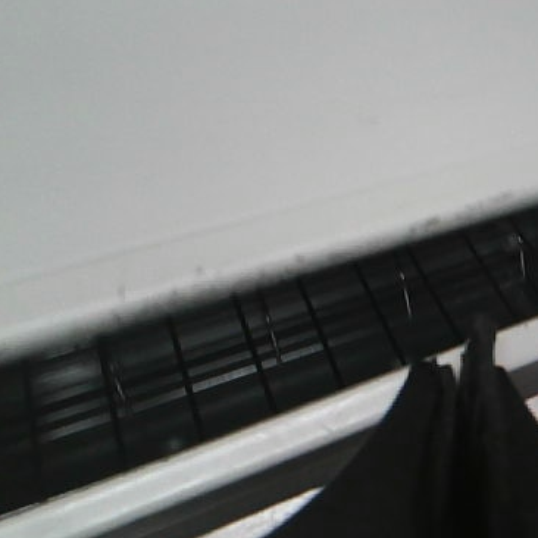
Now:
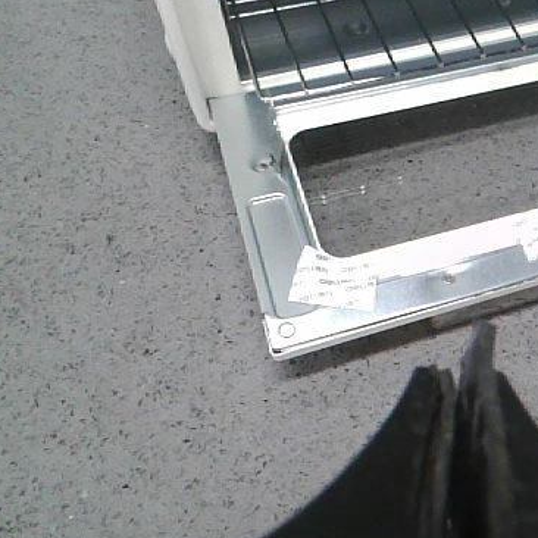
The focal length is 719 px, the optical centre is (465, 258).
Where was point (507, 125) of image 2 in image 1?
out of view
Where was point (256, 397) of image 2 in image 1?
out of view
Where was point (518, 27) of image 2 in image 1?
hidden
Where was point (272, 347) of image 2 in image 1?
out of view
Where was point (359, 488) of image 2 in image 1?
on the gripper
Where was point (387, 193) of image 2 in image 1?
out of view
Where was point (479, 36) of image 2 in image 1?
hidden
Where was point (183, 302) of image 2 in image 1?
out of view
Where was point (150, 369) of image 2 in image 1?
out of view
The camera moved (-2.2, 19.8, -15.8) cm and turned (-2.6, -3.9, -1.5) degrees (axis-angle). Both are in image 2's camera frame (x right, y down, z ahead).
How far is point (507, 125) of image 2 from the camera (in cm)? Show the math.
Same point in image 1: out of view, so can't triangulate
Depth ≈ 44.5 cm
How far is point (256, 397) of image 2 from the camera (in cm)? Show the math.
Same point in image 1: out of view, so can't triangulate
Depth ≈ 32.8 cm
